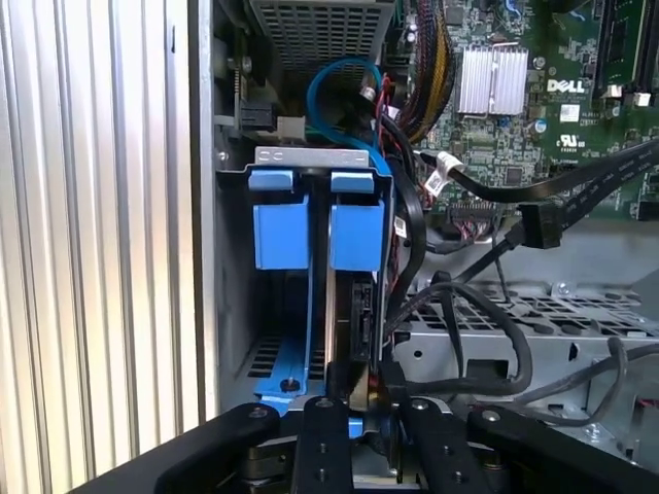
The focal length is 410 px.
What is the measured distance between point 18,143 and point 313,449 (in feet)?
1.136

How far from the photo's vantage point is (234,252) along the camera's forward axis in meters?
0.192

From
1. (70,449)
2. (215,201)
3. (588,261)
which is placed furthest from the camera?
(70,449)

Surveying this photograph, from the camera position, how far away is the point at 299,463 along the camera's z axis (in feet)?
0.269

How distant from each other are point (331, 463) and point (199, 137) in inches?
4.51

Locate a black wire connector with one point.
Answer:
(390, 380)

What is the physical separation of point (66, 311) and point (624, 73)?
0.441 metres

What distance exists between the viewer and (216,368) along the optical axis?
0.535ft

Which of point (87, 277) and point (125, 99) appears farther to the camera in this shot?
point (87, 277)

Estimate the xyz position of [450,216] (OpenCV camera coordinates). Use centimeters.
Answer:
(8.7, -2.5, 29.3)

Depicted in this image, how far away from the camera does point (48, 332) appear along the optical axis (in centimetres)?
33.2

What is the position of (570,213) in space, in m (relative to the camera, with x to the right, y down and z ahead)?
(0.078, -0.012, 0.131)

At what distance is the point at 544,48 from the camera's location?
0.277 meters

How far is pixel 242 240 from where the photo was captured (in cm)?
20.6

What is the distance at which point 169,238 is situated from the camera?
0.322m

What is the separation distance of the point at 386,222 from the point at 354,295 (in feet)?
0.110

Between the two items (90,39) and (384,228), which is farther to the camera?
(90,39)

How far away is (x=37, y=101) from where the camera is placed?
0.303 metres

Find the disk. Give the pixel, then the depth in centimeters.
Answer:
(357, 310), 17.3 centimeters

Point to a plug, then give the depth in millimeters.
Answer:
(541,220), 121 millimeters
